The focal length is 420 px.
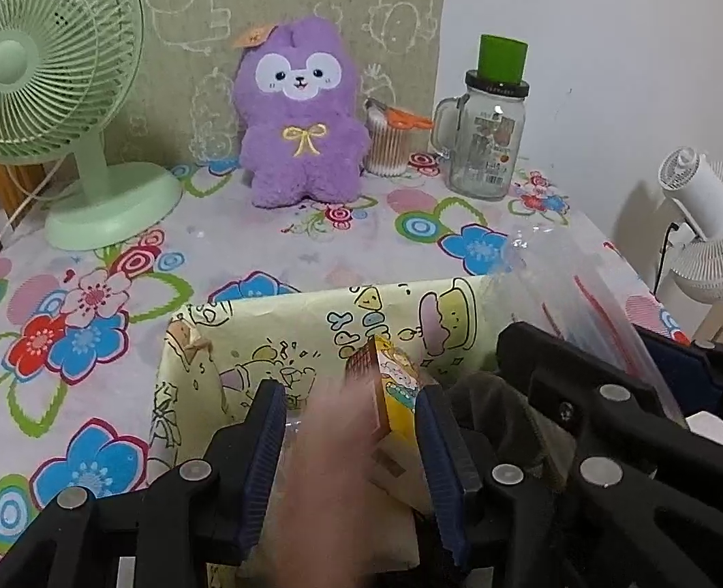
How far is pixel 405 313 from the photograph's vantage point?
0.650ft

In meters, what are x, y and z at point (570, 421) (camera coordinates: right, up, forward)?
(0.047, -0.029, 0.083)

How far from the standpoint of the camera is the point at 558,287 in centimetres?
11.6

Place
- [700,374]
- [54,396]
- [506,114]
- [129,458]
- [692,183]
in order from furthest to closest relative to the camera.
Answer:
[692,183] → [506,114] → [54,396] → [129,458] → [700,374]

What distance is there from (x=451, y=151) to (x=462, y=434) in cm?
42.1

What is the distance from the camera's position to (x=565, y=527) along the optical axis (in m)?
0.054

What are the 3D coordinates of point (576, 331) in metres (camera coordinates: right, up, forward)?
(0.062, -0.011, 0.110)

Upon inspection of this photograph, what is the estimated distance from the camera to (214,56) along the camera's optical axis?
42.9 cm

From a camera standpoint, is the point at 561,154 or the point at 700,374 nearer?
the point at 700,374

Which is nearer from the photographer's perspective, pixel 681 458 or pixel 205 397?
pixel 681 458

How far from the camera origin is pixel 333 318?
18.9cm

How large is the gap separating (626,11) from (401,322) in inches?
25.61

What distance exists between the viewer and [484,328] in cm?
21.5

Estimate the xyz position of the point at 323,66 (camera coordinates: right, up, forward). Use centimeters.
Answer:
(-3.9, 24.1, 39.7)

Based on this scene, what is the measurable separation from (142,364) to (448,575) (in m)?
0.238

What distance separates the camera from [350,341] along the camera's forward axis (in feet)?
0.654

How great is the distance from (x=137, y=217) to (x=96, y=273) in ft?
0.264

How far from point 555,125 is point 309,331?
57.6 cm

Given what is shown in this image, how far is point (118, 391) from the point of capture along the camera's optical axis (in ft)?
0.812

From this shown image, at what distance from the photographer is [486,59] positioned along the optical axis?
376 millimetres

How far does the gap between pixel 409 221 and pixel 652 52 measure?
560 millimetres

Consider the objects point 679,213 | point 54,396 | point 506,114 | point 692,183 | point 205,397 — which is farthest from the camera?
point 679,213

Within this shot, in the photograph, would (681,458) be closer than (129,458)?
Yes
